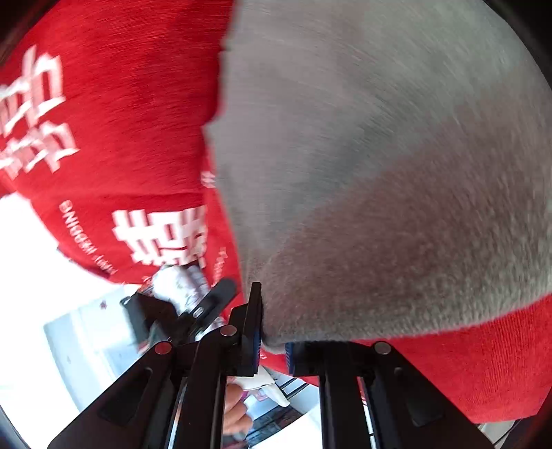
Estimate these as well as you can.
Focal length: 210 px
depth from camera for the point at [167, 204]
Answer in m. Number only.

0.477

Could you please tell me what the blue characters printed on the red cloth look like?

The characters printed on the red cloth are white, not blue.

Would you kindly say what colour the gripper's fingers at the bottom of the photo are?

Mostly black.

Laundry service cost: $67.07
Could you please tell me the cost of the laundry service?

$67.07

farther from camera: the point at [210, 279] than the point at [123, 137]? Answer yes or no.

Yes

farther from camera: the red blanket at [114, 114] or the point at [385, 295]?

red blanket at [114, 114]

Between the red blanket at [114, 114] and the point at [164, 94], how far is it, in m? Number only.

0.075

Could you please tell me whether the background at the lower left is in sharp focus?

No, the background at the lower left looks blurry.

